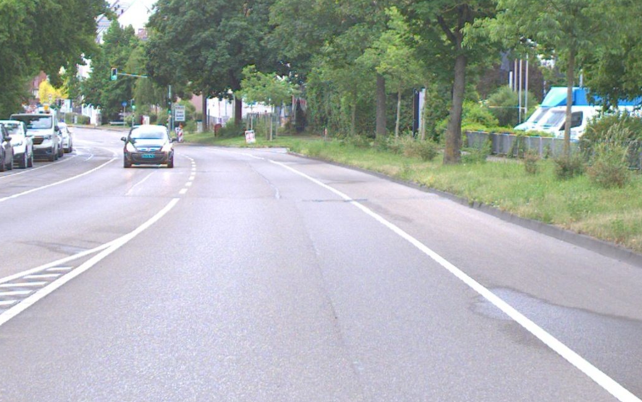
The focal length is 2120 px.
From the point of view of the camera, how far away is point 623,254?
24316 millimetres

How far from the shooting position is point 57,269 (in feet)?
70.4

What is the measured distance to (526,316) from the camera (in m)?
16.8

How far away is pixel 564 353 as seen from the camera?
14170 mm

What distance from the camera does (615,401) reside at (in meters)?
11.9

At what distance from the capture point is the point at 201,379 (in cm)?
1292

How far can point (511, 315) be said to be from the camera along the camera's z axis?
16.9 metres

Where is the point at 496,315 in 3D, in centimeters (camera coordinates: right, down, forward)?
(142, 91, 1713)

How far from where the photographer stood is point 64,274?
20.5m

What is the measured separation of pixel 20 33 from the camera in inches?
2997

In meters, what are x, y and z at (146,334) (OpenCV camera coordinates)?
(-1.25, 0.95, 15.30)

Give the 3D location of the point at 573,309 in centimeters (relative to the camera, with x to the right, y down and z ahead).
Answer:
(208, 89, 1753)
